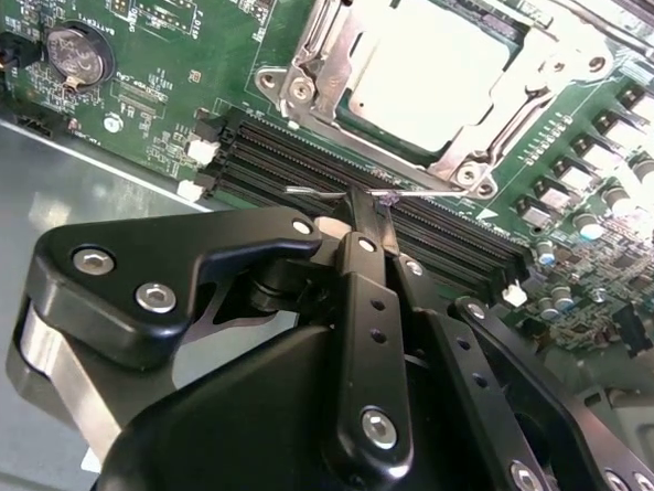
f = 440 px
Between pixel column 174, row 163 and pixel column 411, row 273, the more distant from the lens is pixel column 174, row 163.
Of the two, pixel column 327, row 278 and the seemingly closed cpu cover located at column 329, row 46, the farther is the seemingly closed cpu cover located at column 329, row 46.
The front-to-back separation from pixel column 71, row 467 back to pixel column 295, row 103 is 4.3 cm.
